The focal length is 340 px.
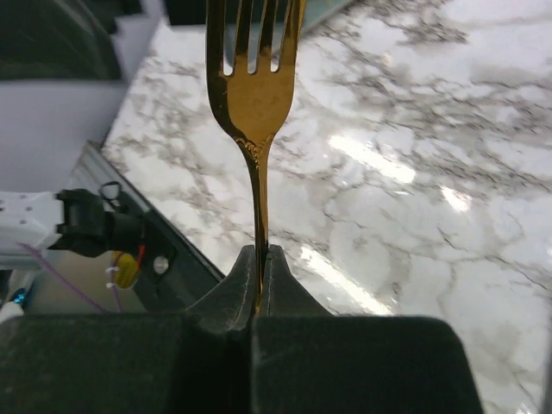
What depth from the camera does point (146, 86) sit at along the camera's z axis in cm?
64.7

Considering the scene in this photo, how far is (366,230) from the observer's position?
1.222ft

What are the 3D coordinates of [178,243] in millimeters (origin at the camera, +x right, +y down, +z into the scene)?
(-155, 54, 528)

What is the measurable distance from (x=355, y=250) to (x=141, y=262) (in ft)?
1.219

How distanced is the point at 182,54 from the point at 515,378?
2.110 ft

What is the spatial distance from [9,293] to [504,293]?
1008mm

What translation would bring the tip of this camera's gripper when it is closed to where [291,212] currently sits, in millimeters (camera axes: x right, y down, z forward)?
(22, -15, 279)

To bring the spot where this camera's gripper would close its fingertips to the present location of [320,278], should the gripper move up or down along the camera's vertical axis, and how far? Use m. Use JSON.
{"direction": "down", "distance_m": 0.061}

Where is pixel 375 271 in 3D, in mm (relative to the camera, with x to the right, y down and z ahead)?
(104, 66, 360)

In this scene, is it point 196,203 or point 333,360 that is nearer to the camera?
point 333,360

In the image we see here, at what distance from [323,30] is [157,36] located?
37.5 centimetres

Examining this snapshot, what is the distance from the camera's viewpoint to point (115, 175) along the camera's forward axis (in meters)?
0.658

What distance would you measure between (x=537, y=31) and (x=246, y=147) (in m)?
0.356

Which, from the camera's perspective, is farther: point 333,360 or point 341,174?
point 341,174

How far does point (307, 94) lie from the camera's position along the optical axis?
441 mm

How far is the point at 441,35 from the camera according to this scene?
1.179 feet

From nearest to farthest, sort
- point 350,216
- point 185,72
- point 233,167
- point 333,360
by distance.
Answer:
1. point 333,360
2. point 350,216
3. point 233,167
4. point 185,72

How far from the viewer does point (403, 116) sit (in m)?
0.369

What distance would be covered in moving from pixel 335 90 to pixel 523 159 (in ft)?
0.710

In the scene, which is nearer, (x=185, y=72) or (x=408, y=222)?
(x=408, y=222)

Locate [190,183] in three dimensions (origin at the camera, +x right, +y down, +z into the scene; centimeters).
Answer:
(-14.0, -4.0, 53.7)

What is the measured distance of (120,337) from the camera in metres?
0.033

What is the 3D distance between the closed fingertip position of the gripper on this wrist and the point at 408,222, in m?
0.245

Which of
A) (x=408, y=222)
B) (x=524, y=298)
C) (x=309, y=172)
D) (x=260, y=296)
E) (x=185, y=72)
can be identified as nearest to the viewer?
(x=260, y=296)

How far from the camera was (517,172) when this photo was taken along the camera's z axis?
30.4cm

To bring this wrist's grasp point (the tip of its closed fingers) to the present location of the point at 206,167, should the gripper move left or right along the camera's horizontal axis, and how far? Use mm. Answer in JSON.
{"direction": "left", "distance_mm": 105}

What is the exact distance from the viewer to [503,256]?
301 mm
